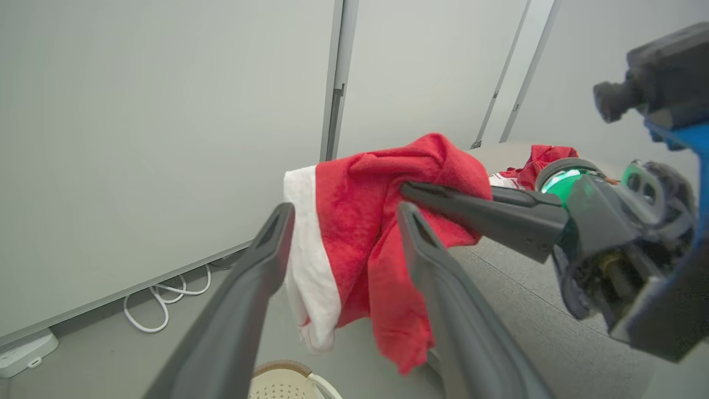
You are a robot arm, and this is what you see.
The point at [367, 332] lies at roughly 25.7 inches from the camera.
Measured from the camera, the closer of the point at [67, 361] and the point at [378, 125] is the point at [67, 361].
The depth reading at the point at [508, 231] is 5.3 inches.
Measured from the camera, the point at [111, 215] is 19.6 inches away.
